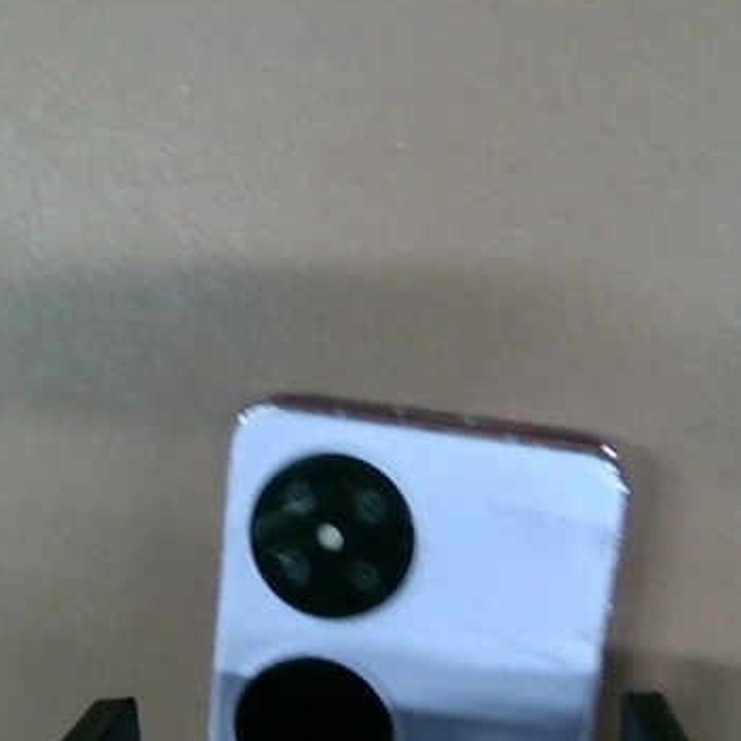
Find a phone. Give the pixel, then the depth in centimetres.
(x=421, y=632), 15.2cm
